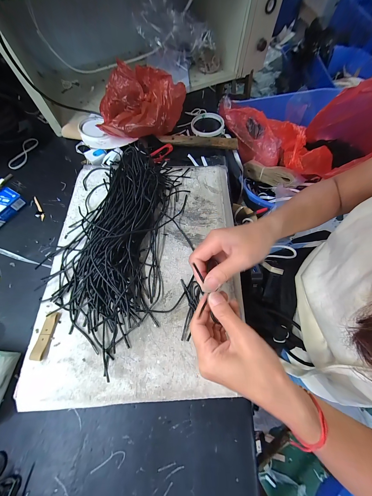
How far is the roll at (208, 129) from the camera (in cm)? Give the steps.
Edges: (190, 124), (224, 124)
Physical size ≈ 9.0 cm
Size in pixels = 224 − 190 = 34 px
Focal length ≈ 180 px
Distance = focal length × physical size / size in pixels = 180 × 9.0 / 34 = 47.6 cm
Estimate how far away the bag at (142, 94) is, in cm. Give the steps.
Edges: (101, 98), (185, 98)
Physical size ≈ 20.0 cm
Size in pixels = 185 − 101 = 84 px
Distance = focal length × physical size / size in pixels = 180 × 20.0 / 84 = 42.9 cm
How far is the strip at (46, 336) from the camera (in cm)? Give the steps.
Edges: (56, 312), (34, 361)
Physical size ≈ 7.5 cm
Size in pixels = √((56 − 34)² + (361 − 312)²) = 54 px
Distance = focal length × physical size / size in pixels = 180 × 7.5 / 54 = 25.0 cm
